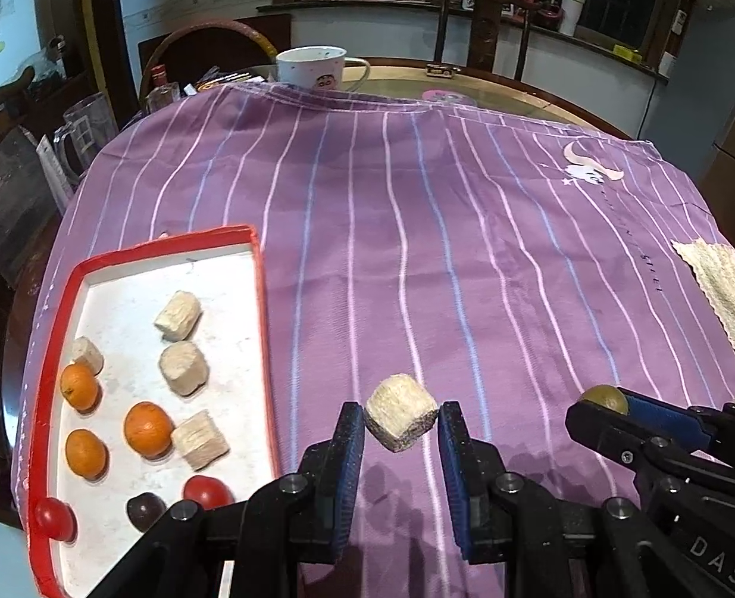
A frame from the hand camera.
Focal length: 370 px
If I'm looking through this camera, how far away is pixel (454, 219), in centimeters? 35.4 centimeters
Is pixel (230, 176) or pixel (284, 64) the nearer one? pixel (230, 176)
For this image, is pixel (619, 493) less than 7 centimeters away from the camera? nope
